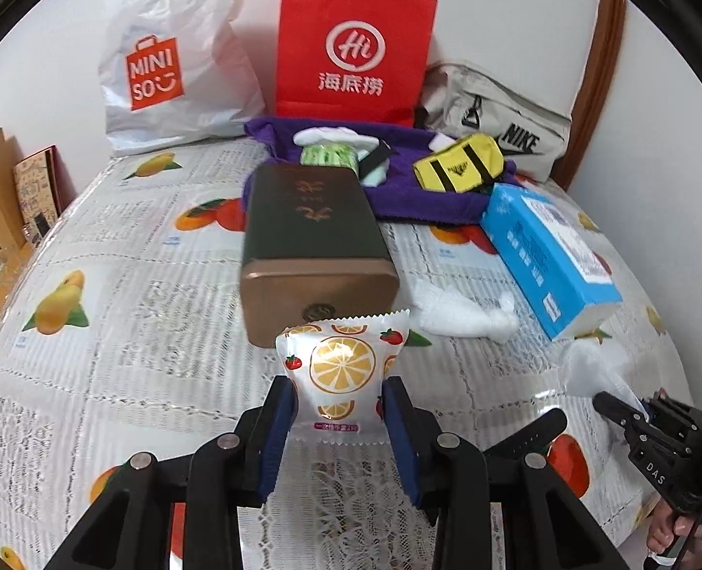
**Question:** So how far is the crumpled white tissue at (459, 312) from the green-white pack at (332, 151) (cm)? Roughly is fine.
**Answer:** I get 20 centimetres.

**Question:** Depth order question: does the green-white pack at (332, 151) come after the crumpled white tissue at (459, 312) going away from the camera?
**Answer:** Yes

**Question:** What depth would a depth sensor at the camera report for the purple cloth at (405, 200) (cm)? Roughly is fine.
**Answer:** It's 26 centimetres away.

